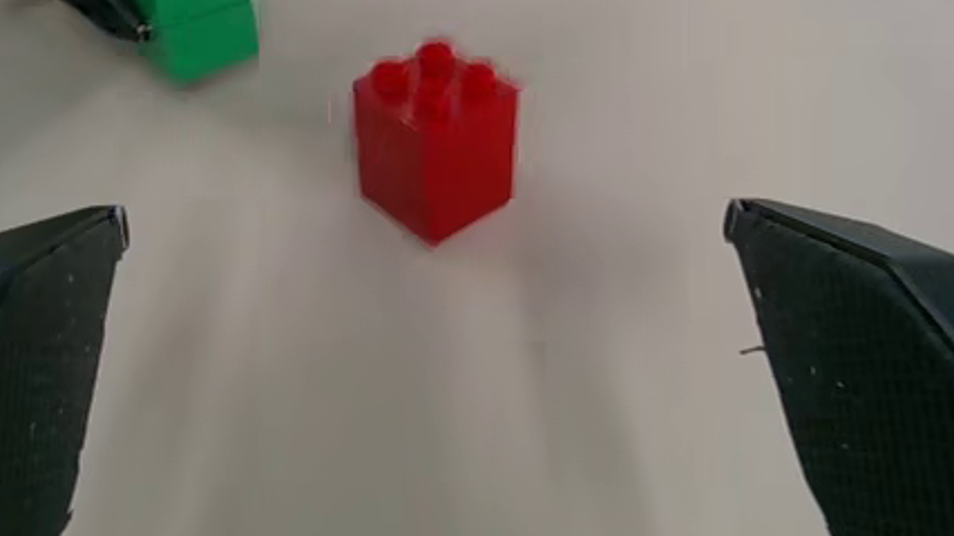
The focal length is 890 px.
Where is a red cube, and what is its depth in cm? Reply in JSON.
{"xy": [434, 112], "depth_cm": 20.9}
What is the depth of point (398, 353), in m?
0.197
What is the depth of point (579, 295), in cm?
20.8
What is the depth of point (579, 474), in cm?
16.9
